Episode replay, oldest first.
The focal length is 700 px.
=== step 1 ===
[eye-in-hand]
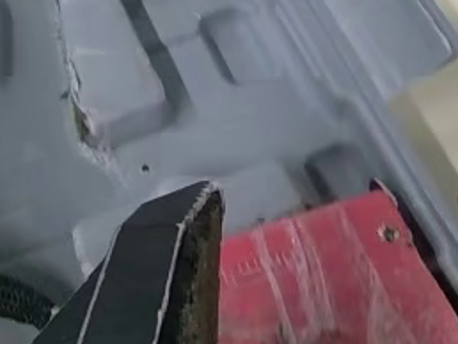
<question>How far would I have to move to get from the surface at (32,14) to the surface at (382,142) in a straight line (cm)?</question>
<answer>9.3 centimetres</answer>
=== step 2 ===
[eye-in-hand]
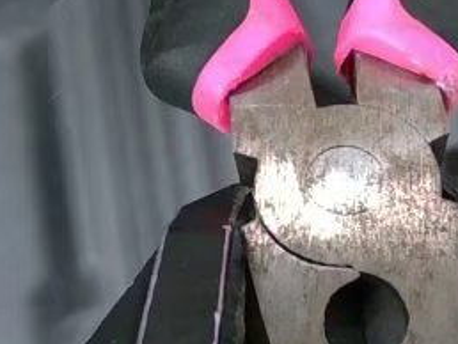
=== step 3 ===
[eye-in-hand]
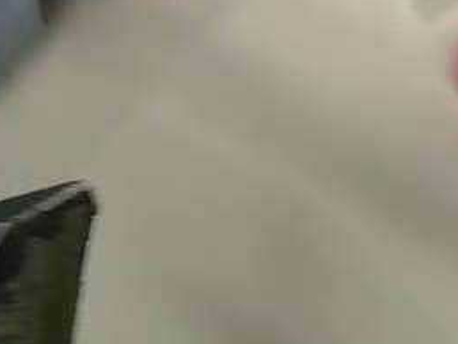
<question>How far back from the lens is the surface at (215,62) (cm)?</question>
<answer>20.6 centimetres</answer>
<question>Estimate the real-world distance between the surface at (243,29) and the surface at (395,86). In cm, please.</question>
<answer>5.0 centimetres</answer>
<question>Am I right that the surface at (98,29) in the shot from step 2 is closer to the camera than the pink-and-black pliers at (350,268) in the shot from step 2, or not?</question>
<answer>no</answer>
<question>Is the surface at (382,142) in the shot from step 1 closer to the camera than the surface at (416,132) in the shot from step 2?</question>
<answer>no</answer>
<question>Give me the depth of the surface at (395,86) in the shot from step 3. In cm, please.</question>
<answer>19.8 centimetres</answer>
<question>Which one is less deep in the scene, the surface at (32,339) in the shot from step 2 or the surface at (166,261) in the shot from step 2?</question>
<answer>the surface at (166,261) in the shot from step 2</answer>
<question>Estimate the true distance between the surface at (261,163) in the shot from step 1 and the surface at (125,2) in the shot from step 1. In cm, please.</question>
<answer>5.8 centimetres</answer>
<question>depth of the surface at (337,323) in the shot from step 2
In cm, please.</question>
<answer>7.6 centimetres</answer>
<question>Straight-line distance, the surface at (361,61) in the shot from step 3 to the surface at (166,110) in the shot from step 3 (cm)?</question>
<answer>6.0 centimetres</answer>
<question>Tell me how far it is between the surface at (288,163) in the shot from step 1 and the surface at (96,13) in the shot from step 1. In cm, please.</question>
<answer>6.0 centimetres</answer>
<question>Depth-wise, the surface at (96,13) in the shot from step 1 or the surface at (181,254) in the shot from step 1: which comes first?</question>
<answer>the surface at (181,254) in the shot from step 1</answer>
